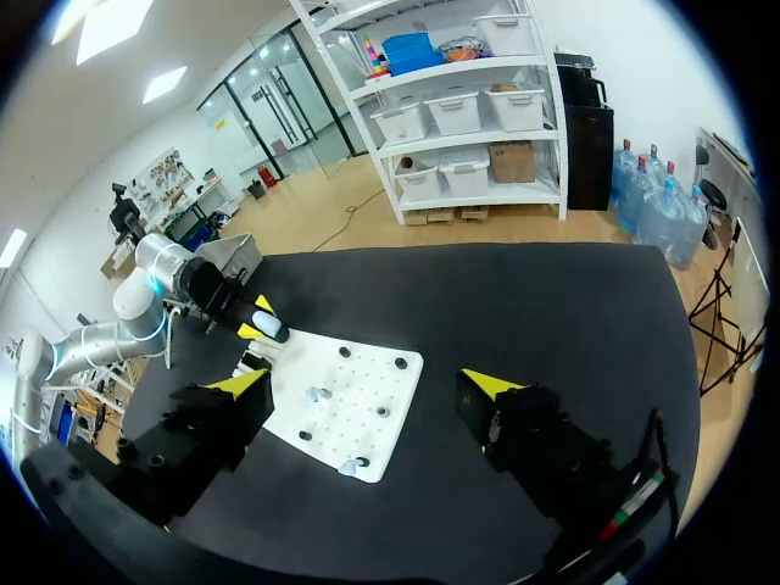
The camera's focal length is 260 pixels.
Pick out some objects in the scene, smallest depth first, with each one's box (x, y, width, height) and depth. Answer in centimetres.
- white perforated board: [250, 330, 173, 153], 28.5 cm
- white plastic bin: [484, 87, 61, 45], 89.6 cm
- white plastic bin: [424, 87, 57, 48], 107.6 cm
- white metal shelf: [378, 119, 181, 39], 109.3 cm
- white plastic bin: [370, 96, 59, 47], 123.8 cm
- white metal shelf: [400, 169, 161, 42], 127.9 cm
- cardboard box: [489, 141, 47, 42], 129.9 cm
- white plastic bin: [439, 146, 51, 53], 134.9 cm
- white plastic bin: [394, 158, 50, 43], 153.8 cm

